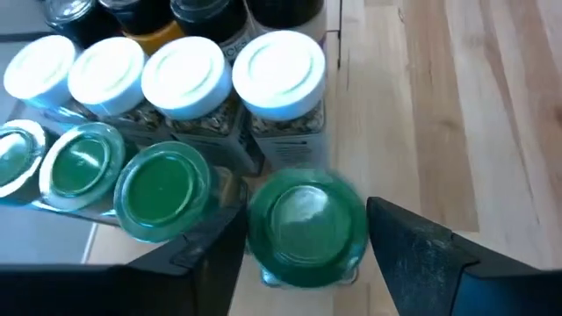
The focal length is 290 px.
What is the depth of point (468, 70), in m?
0.285
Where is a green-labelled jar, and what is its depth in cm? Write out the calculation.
Position in the image: (90, 153)
Edge pixels: (65, 211), (104, 124)
Apparent span = √((104 − 65)² + (211 − 124)²) = 95 px
Real span ≈ 4.3 cm
Depth = focal length × real span ÷ apparent span = 290 × 4.3 ÷ 95 = 13.1 cm
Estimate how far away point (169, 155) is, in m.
0.125
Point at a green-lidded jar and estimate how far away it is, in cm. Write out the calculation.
Position in the image: (307, 220)
Edge pixels: (308, 169), (308, 287)
Apparent span = 287 − 169 = 118 px
Real span ≈ 4.1 cm
Depth = focal length × real span ÷ apparent span = 290 × 4.1 ÷ 118 = 10.1 cm
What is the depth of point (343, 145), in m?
0.278
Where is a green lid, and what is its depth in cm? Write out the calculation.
Position in the image: (167, 183)
Edge pixels: (119, 220), (206, 162)
Apparent span = √((206 − 119)² + (220 − 162)²) = 105 px
Real span ≈ 4.3 cm
Depth = focal length × real span ÷ apparent span = 290 × 4.3 ÷ 105 = 11.9 cm
